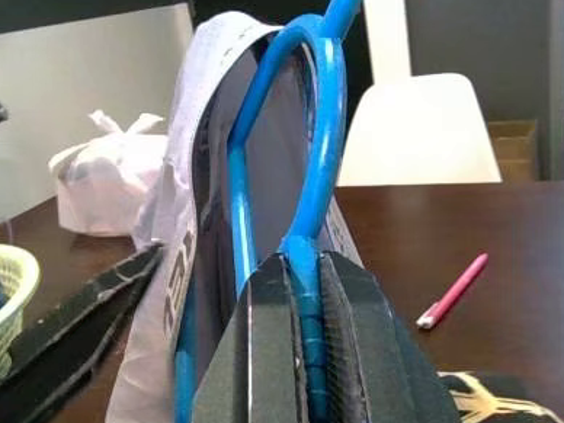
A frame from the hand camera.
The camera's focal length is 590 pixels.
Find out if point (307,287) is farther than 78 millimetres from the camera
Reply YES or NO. YES
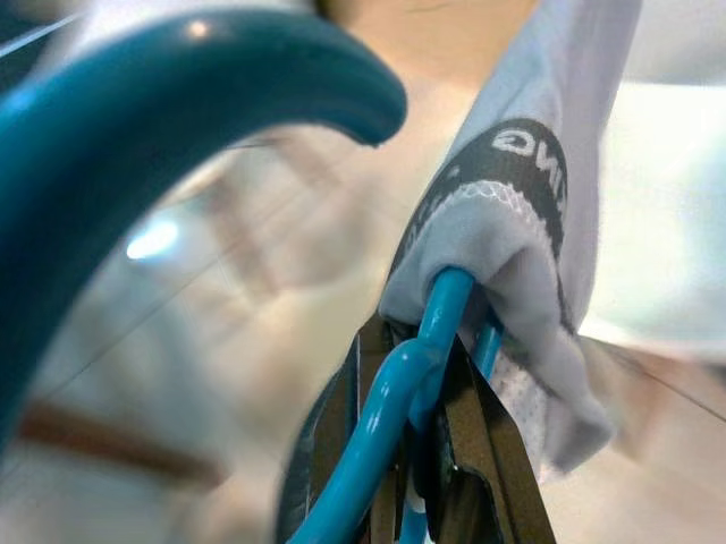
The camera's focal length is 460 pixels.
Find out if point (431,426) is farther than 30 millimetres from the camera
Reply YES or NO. YES
